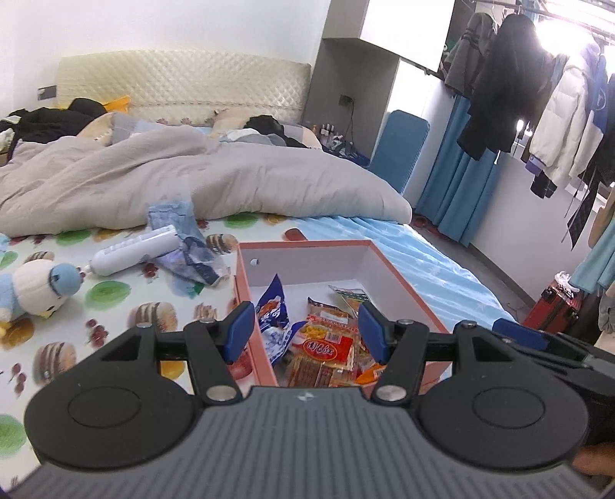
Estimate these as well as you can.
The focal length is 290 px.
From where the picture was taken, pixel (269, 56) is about 174 cm away.
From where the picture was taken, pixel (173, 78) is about 149 cm away.
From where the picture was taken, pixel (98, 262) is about 49 cm away.
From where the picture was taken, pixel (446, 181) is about 225 cm away.
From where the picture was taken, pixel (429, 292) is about 72 cm away.
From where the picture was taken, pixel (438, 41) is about 156 cm away.
